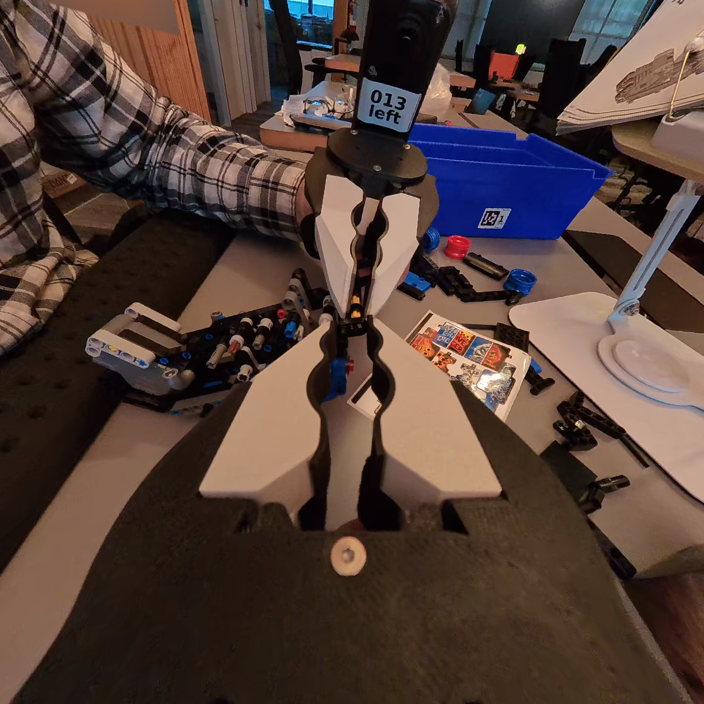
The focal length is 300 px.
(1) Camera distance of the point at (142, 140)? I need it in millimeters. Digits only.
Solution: 317
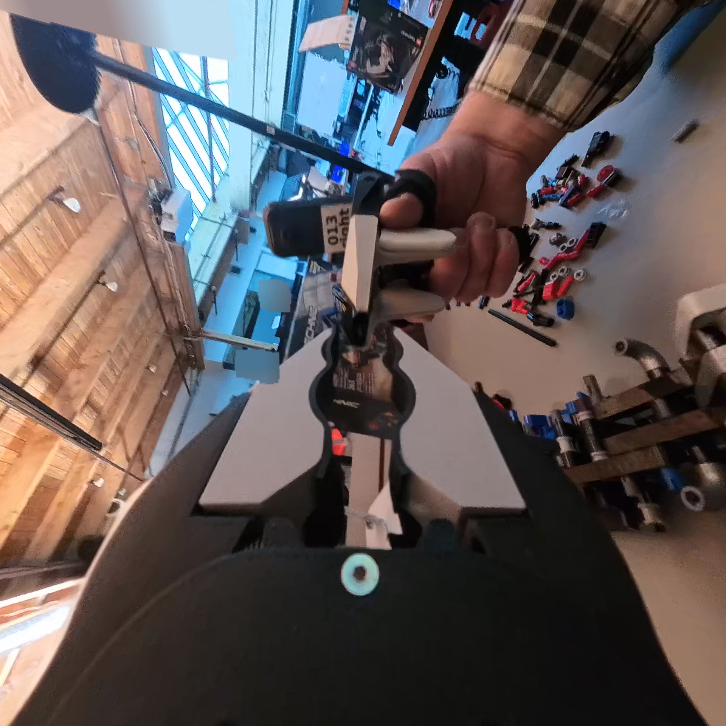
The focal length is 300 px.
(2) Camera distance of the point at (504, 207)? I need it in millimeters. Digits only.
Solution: 217
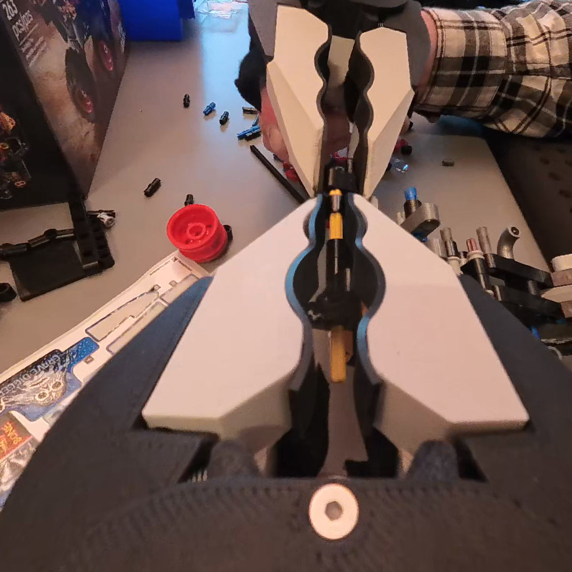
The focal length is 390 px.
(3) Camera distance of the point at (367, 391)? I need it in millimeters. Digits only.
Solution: 75
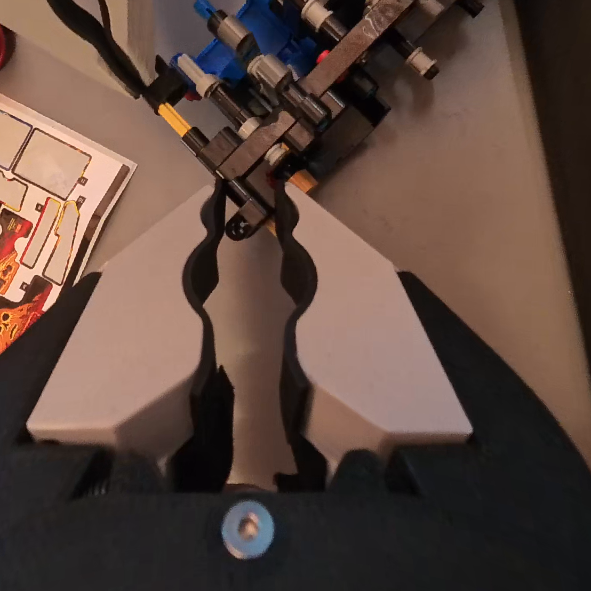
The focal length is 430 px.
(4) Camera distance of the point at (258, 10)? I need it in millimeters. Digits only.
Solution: 144
